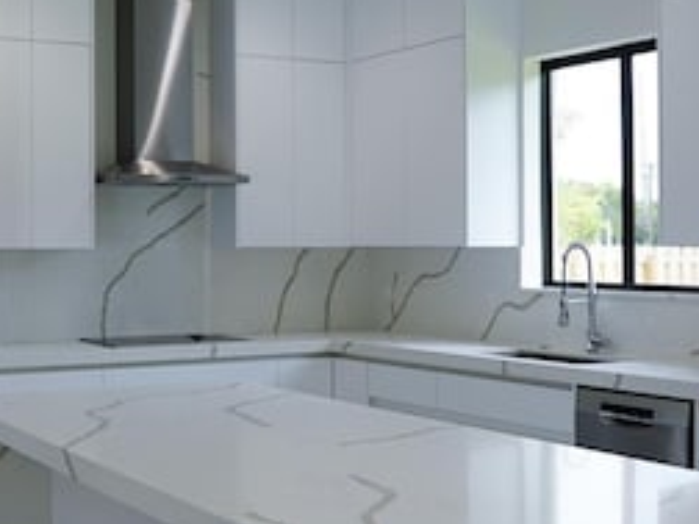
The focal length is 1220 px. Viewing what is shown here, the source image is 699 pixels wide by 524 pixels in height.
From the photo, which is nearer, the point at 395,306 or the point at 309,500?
the point at 309,500

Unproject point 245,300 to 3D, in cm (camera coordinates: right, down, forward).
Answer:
(-57, 21, 658)

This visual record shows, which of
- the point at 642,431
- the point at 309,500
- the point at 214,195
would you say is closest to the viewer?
the point at 309,500

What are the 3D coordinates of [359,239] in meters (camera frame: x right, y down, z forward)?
(0.04, -0.12, 6.48)

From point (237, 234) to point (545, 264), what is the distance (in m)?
1.52

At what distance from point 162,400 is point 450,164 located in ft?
8.88

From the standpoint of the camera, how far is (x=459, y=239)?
5799 mm

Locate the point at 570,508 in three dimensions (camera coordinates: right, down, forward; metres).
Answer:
(0.36, 0.41, 2.07)

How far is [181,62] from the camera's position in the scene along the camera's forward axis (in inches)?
237

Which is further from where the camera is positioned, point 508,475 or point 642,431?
point 642,431

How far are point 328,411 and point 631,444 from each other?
1.62m

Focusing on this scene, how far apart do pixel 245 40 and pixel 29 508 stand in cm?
310

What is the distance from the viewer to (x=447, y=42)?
5.85m

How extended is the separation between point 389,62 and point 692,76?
1982 mm

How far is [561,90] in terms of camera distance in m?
5.91

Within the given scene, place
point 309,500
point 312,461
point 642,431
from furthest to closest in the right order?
point 642,431 > point 312,461 > point 309,500

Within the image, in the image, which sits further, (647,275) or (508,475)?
(647,275)

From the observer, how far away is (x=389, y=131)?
6237 millimetres

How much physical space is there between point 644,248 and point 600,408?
3.50 ft

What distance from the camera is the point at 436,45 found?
592 centimetres

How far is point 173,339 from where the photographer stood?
609 cm

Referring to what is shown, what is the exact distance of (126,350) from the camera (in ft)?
18.2

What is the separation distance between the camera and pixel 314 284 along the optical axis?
6.83 metres
